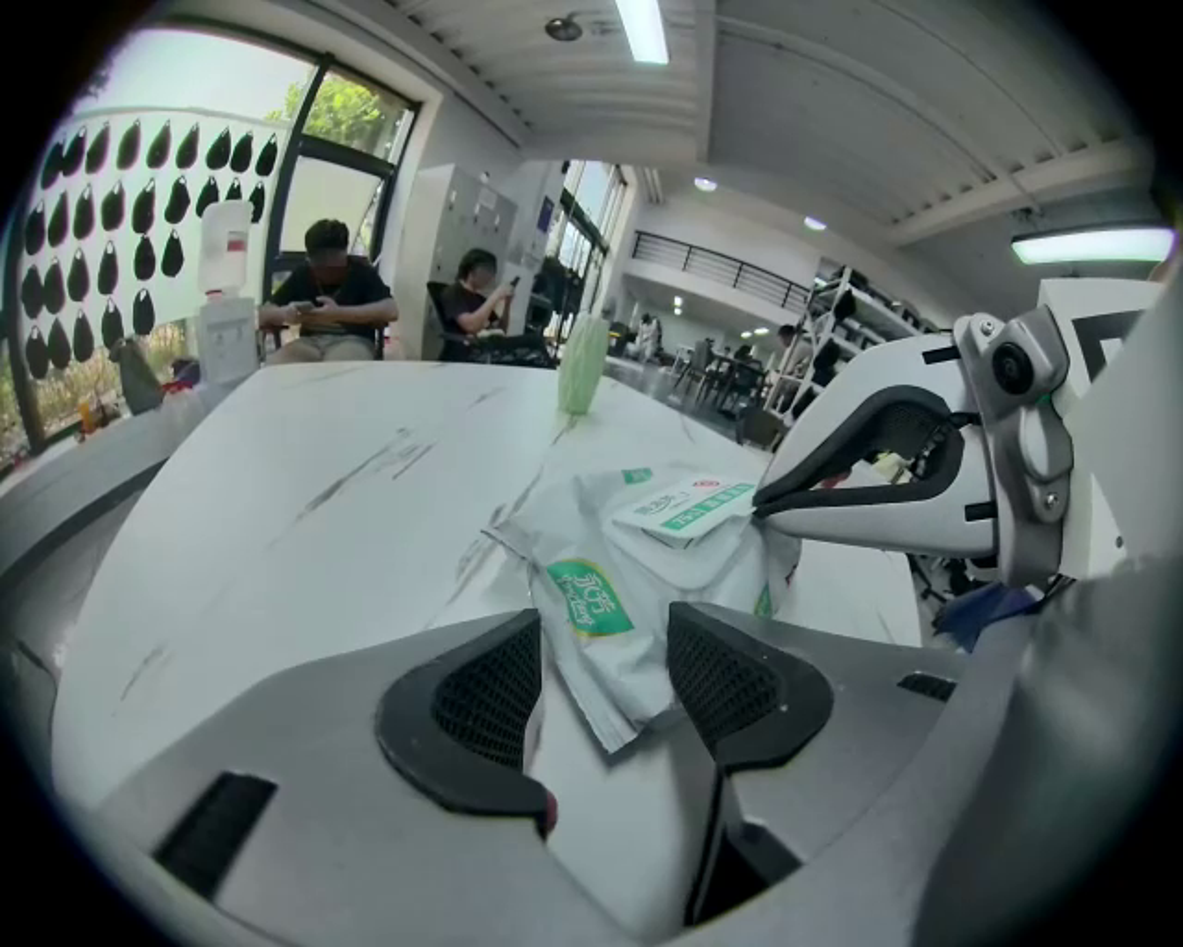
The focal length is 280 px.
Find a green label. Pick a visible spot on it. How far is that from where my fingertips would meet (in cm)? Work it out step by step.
Where the fingertips would meet: pixel (616, 598), depth ≈ 11.0 cm
Green label: pixel (594, 607), depth ≈ 8.6 cm
Forward = object depth − fingertip depth = 8.6 − 11.0 = -2.4 cm
Right of the fingertips ≈ -0.9 cm
Down from the fingertips ≈ -0.8 cm
Straight-line distance = √(forward² + right² + down²) = √((-2.4)² + (-0.9)² + (-0.8)²) = 2.7 cm
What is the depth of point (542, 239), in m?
3.140
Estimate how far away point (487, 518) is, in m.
0.162
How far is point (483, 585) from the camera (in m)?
0.122
